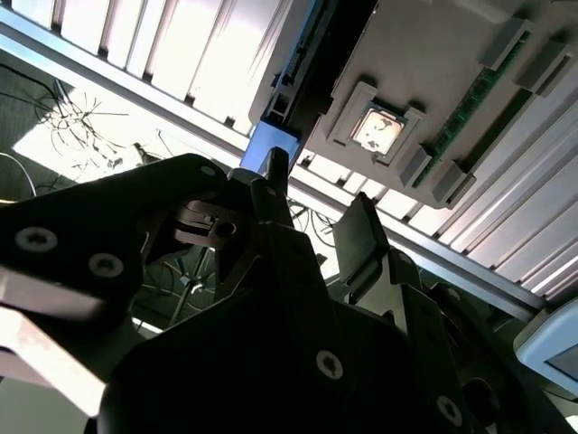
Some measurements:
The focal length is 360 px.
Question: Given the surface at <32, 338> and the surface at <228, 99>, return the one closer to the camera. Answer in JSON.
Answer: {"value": "surface at <32, 338>"}

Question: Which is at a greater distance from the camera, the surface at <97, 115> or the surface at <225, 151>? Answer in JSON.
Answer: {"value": "surface at <97, 115>"}

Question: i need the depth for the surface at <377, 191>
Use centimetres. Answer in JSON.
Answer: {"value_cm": 35.2}

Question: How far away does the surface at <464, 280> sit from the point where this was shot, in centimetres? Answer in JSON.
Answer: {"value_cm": 40.1}

